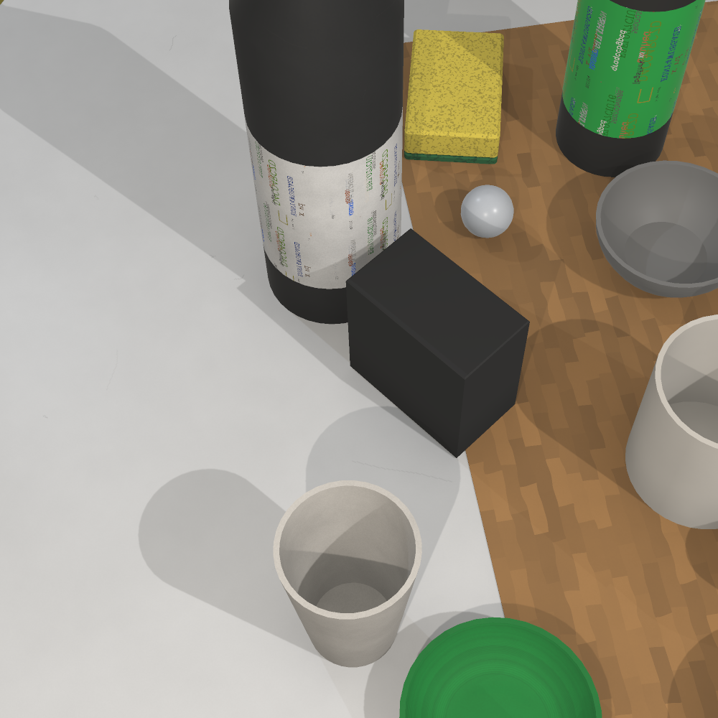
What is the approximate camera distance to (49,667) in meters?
0.68

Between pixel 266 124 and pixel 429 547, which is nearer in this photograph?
pixel 266 124

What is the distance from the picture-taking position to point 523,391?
2.497ft

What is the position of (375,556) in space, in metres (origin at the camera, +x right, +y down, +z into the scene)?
(0.009, 0.106, 0.662)

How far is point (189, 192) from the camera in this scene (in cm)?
84.9

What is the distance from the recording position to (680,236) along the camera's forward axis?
81.6 centimetres

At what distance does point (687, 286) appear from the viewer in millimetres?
753

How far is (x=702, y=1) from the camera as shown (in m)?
0.73

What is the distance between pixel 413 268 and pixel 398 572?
0.17 m

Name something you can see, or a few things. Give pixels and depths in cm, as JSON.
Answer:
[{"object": "sponge", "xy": [454, 97], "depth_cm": 85.0}, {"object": "box", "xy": [434, 341], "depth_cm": 67.0}]

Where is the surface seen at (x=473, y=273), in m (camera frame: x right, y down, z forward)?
(0.075, -0.056, 0.808)

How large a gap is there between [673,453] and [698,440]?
28 millimetres

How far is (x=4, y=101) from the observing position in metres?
0.90

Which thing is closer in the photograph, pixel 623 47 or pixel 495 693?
pixel 495 693

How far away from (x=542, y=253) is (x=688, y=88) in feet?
0.61

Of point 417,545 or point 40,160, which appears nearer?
point 417,545

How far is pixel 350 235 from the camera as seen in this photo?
2.340 ft
